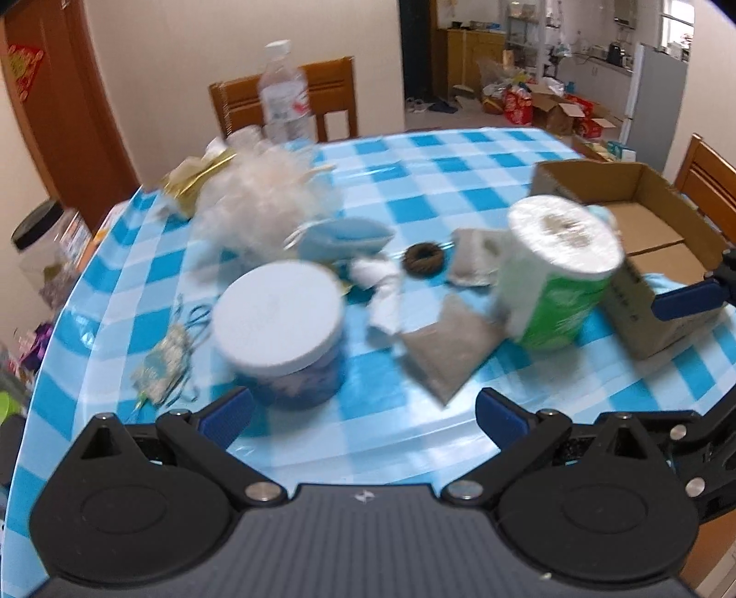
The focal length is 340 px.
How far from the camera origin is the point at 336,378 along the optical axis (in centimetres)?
25.7

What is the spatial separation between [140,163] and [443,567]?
95.71 inches

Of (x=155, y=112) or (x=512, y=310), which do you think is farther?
(x=155, y=112)

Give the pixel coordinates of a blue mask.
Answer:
(662, 282)

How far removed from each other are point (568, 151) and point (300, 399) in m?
0.690

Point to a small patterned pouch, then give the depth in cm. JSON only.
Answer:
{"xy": [165, 363], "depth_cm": 27.3}

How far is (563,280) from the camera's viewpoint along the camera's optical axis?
0.213m

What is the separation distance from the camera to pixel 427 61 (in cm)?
318.6

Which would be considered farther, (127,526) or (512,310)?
(512,310)

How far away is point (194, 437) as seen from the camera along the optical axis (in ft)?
0.265

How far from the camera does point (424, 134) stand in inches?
23.96

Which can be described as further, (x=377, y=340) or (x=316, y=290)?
(x=377, y=340)

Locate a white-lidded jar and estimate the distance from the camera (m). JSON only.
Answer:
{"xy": [275, 322], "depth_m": 0.230}

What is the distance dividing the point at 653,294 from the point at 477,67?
392.1 cm

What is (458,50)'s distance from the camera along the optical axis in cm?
277.7

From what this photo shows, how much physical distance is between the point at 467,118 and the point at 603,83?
234.0 cm

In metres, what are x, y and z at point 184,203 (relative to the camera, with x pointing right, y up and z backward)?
(-0.269, 0.159, -0.444)

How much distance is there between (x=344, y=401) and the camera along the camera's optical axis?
0.263 metres

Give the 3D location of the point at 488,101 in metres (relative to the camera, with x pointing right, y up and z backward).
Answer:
(1.296, 2.172, -2.935)

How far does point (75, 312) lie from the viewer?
12.10 inches
